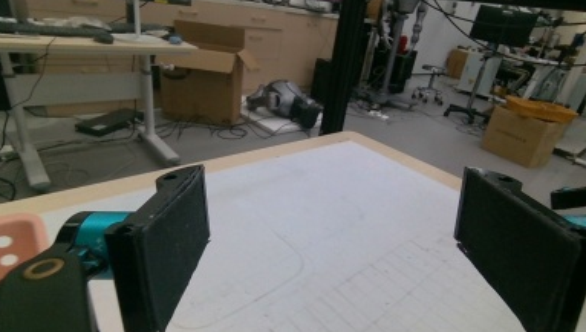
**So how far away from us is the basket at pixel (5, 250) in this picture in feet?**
0.8 ft

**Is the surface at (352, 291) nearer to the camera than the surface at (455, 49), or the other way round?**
The surface at (352, 291)

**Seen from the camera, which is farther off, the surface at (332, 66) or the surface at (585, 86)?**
The surface at (585, 86)

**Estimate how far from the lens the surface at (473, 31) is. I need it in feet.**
10.2 ft

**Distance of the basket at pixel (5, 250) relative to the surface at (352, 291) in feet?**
0.9 ft

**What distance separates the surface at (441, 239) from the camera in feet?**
1.4 ft

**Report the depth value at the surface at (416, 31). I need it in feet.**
11.4 ft

